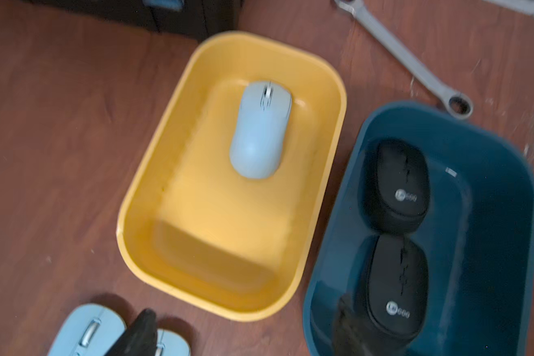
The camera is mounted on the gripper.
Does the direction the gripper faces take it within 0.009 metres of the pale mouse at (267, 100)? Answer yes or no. No
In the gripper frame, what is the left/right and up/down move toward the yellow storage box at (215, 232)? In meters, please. Left 0.041 metres / down 0.098 metres
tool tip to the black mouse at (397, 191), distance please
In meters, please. 0.235 metres
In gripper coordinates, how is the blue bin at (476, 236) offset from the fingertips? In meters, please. Right 0.232 metres / down 0.096 metres / forward 0.166 metres
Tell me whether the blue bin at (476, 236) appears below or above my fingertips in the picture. Above
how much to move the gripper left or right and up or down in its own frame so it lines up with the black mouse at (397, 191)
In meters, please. Right 0.145 metres / down 0.053 metres
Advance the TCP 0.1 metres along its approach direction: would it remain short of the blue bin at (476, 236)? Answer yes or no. Yes
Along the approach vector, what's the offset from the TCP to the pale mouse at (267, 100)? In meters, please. 0.241 metres
